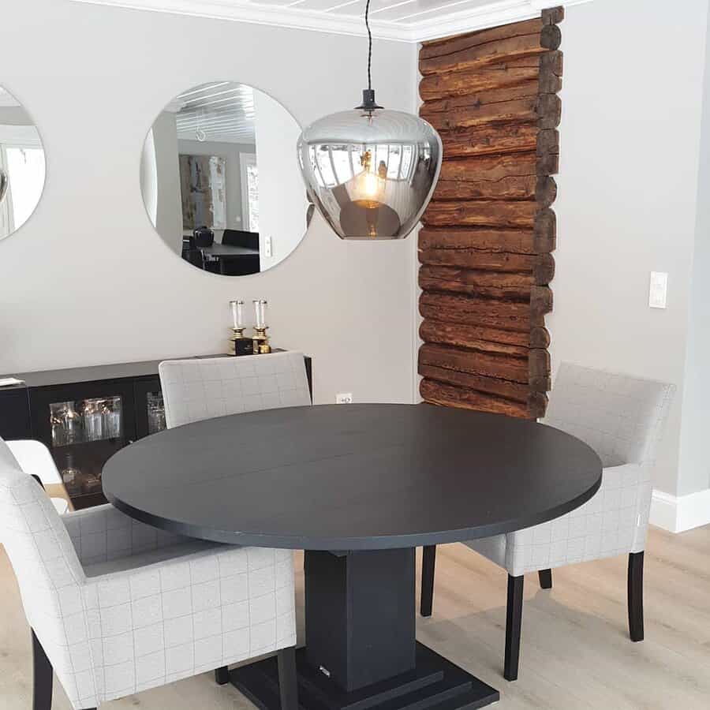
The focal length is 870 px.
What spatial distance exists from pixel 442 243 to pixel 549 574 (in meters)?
2.11

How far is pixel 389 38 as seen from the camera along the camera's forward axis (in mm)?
4680

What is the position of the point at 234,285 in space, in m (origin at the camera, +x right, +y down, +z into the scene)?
(-0.61, -0.36, 4.46)

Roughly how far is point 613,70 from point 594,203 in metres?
0.57

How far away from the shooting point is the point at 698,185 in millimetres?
3494

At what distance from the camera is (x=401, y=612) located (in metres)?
2.45

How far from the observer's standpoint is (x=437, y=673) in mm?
2508

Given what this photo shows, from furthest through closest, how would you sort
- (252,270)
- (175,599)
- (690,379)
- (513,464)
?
(252,270) > (690,379) > (513,464) > (175,599)

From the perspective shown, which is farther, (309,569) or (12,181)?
(12,181)

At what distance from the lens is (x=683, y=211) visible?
3555 mm

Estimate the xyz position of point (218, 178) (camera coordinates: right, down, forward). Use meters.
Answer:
(-0.68, -0.88, 4.37)

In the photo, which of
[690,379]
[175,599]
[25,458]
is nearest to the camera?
[175,599]

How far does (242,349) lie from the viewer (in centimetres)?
433

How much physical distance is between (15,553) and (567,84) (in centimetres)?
317

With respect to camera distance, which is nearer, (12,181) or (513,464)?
(513,464)

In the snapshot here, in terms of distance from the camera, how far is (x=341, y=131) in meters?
1.85

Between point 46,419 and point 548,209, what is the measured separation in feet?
8.11

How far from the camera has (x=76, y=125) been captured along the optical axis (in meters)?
3.92

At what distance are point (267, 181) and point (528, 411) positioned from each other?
5.82 feet

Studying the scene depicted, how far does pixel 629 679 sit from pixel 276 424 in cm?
132

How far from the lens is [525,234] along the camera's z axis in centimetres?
429

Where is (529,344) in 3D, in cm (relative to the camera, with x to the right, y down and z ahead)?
(87, -5, 433)

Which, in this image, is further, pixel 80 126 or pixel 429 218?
pixel 429 218
